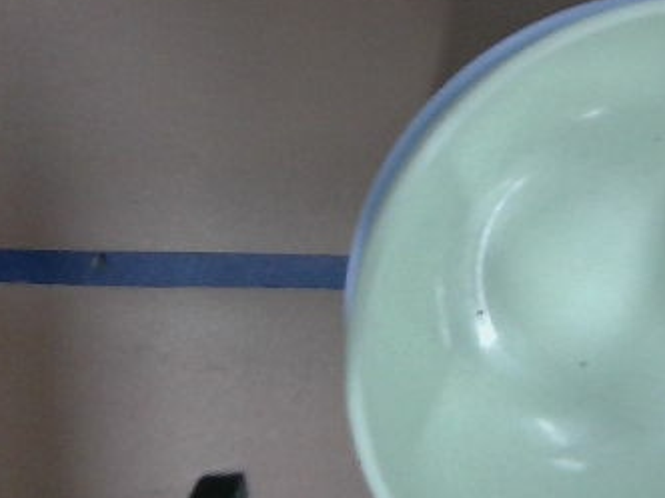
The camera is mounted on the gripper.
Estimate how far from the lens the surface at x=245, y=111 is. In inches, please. 10 in.
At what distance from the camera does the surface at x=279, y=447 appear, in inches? 11 in.
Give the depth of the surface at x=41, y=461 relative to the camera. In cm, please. 29 cm.
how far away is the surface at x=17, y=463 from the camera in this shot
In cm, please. 29 cm.
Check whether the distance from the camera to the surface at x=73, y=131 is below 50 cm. Yes.
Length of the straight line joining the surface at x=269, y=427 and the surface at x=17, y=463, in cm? 7 cm.
